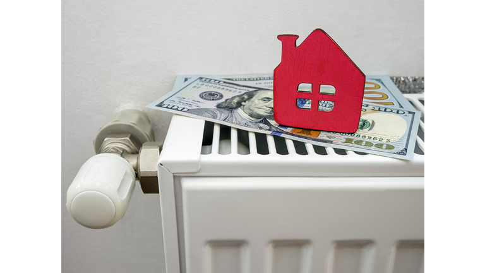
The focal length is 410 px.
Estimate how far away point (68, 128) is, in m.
0.319
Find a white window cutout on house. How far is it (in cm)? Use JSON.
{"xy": [321, 103], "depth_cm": 25.0}
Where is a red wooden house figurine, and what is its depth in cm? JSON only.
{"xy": [317, 86], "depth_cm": 21.3}
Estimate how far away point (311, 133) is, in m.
0.223
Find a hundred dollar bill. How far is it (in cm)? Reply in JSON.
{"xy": [261, 118], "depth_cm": 23.7}
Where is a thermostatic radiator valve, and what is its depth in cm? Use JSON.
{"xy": [115, 170], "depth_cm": 20.6}
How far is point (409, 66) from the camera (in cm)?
31.2
